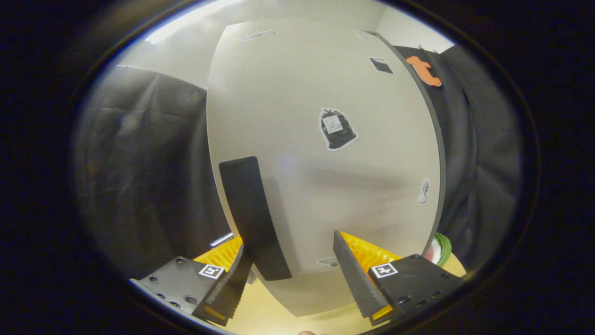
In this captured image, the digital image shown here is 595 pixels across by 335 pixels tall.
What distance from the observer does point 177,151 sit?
1.944 feet

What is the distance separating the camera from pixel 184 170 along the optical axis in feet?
2.061

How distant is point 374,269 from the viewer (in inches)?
2.59

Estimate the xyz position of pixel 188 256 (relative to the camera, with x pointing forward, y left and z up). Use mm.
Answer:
(514, 602, -503)

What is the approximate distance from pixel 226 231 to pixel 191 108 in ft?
2.885

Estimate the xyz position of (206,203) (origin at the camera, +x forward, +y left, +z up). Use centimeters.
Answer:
(72.1, 52.9, -19.2)

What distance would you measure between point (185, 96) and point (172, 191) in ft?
2.102

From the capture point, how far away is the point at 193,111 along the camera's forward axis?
66.6 centimetres

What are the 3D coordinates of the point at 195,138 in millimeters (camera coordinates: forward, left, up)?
(698, 605, 231)

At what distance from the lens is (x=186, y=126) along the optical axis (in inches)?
25.06

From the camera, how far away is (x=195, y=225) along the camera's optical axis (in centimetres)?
62.4

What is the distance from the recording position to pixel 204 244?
2.051 feet

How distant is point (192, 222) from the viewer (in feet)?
2.014

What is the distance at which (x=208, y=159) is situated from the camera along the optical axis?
774 mm
